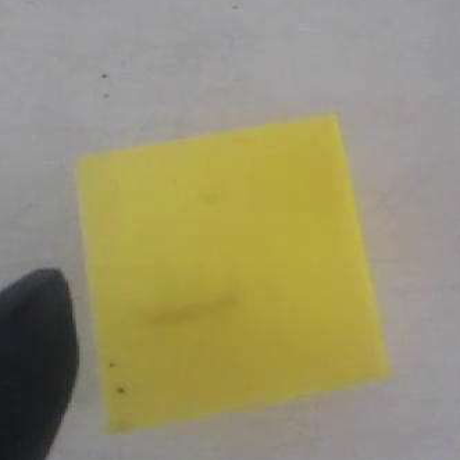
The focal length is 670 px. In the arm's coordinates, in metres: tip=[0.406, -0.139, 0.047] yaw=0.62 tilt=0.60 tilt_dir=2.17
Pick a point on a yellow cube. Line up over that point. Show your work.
Yellow cube: pixel (228, 270)
Going straight down, the gripper lands at: (292, 340)
Error right in the image: about -0.015 m
Error up in the image: about 0.015 m
Image right, in the arm's axes = (cos(yaw), sin(yaw)) = (cos(0.62), sin(0.62)) = (0.814, 0.581)
Image up, in the arm's axes = (-sin(yaw), cos(yaw)) = (-0.581, 0.814)
Move = error right * image right + error up * image up = -0.015 * (0.814, 0.581) + 0.015 * (-0.581, 0.814) = (-0.021, 0.003) m
New position = tip + move = (0.406, -0.139) + (-0.021, 0.003) = (0.385, -0.136) m
Length of the move = sqrt((-0.021)^2 + 0.003^2) = 0.021 m
Lined up before moving (within 0.02 m)? 0.021 >= 0.02, so no
